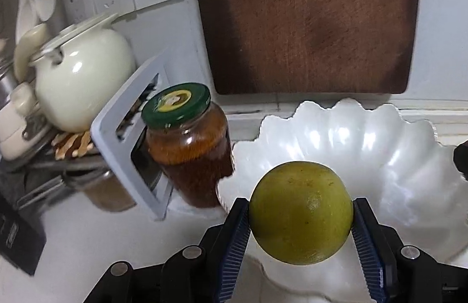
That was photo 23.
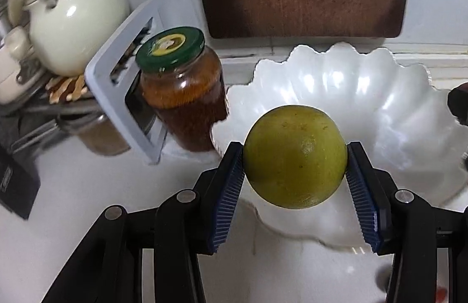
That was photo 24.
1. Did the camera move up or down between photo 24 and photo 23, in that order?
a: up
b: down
a
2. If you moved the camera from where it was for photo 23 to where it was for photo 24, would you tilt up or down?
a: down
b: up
a
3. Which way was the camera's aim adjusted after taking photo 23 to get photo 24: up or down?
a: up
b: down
b
